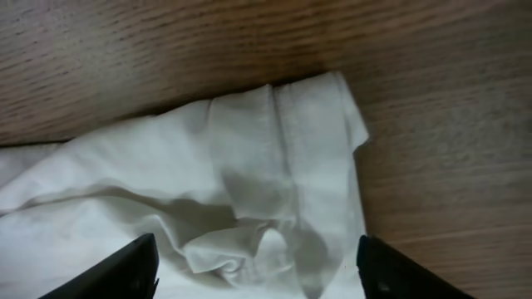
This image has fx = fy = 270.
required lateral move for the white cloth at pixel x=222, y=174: left
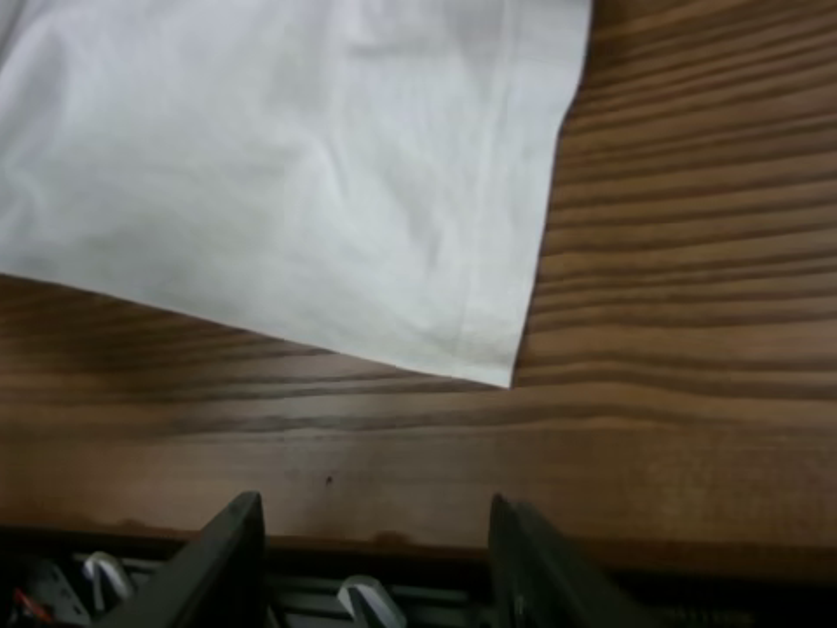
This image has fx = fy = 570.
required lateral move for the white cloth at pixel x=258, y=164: left
